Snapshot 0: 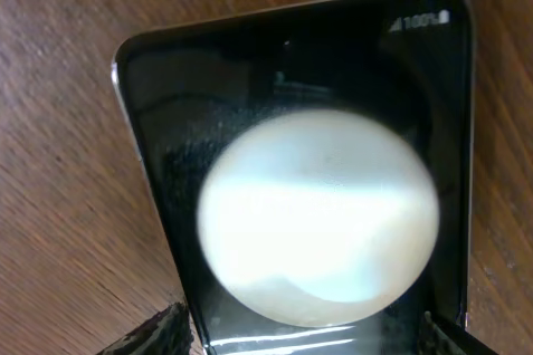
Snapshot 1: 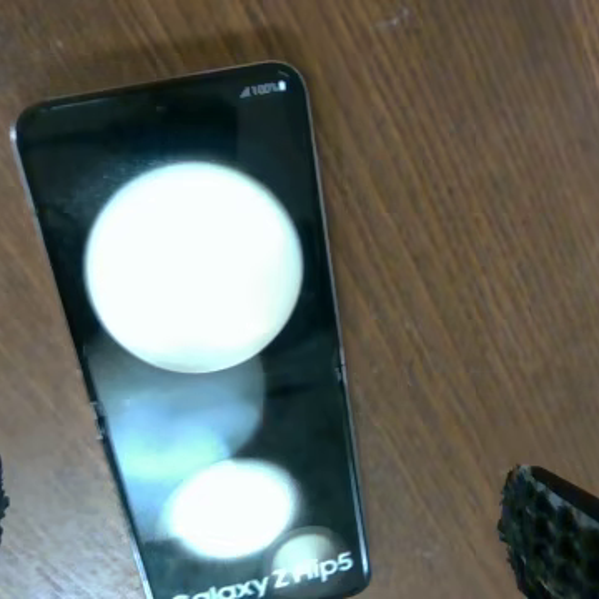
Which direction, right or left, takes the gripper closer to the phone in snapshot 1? left
